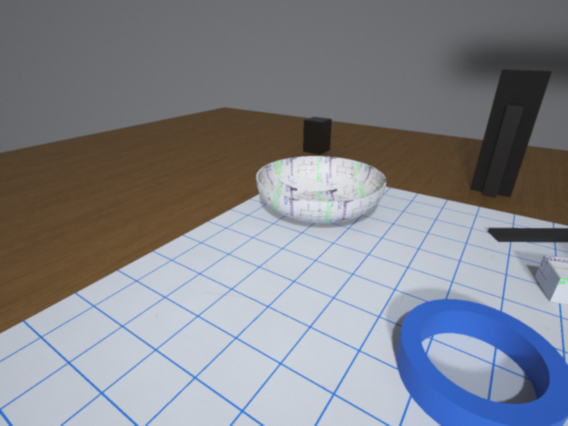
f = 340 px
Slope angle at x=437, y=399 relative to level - 90 deg
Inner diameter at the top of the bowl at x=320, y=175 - 0.170 m
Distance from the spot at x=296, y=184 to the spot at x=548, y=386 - 0.384 m
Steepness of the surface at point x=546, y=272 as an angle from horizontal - 90 deg
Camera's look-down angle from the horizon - 27 deg
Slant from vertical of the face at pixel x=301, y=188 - 62 deg
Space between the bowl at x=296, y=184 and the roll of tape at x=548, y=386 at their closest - 0.149 m
